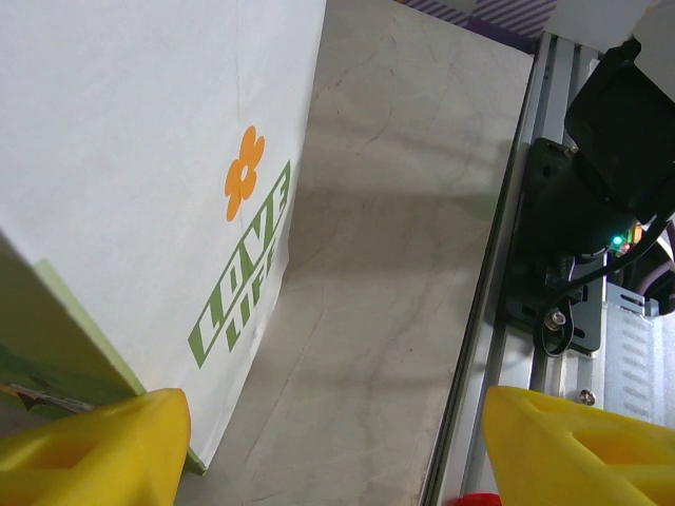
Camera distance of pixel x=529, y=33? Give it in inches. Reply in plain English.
The camera is separated from pixel x=529, y=33 by 20.3 in.
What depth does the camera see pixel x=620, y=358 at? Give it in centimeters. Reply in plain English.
Pixel x=620, y=358 is at a depth of 28.6 cm.
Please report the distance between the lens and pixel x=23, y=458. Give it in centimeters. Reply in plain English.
From where the picture was taken, pixel x=23, y=458 is about 6.5 cm away.
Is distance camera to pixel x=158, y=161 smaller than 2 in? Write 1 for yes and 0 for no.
0
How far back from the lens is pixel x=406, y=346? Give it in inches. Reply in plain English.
Pixel x=406, y=346 has a depth from the camera of 10.4 in.
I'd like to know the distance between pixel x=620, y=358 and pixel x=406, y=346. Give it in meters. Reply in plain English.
Measured point to point, pixel x=620, y=358 and pixel x=406, y=346 are 0.156 m apart.
